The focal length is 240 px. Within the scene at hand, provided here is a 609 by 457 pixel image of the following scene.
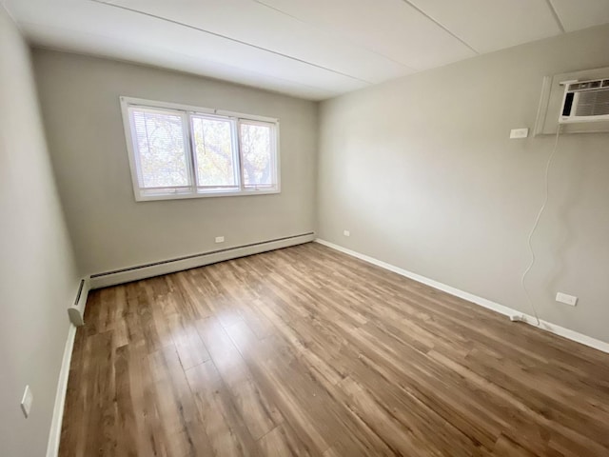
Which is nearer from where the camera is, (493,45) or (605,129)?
(605,129)

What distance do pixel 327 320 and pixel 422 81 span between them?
291cm

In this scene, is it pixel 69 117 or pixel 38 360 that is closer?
pixel 38 360

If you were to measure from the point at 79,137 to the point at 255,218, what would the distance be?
227 centimetres

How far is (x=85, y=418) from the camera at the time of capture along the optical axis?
1.40 metres

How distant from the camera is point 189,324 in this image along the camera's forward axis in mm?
2270

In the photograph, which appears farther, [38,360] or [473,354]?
[473,354]

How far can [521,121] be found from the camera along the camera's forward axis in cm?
223

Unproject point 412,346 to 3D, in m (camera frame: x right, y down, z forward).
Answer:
(0.90, 0.98, 2.02)

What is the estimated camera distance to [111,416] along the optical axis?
1414mm

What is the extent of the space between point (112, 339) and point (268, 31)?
2899mm

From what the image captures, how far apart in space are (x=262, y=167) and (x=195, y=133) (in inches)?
42.8

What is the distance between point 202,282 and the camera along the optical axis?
3.07 m

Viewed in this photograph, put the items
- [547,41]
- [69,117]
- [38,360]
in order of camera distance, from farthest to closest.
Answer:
[69,117] → [547,41] → [38,360]

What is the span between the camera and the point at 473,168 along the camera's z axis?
2.57m

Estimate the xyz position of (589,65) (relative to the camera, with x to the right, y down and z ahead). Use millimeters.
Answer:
(2213, -1267, 1886)

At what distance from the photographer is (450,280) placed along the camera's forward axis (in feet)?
9.52

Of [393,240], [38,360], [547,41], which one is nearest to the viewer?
[38,360]

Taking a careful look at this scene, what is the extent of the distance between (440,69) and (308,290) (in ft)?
9.52

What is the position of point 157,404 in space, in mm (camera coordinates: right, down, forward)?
(-904, 1080, 1493)

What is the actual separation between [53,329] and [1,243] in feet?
2.76

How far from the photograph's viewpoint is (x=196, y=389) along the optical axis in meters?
1.59

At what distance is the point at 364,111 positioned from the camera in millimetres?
3561
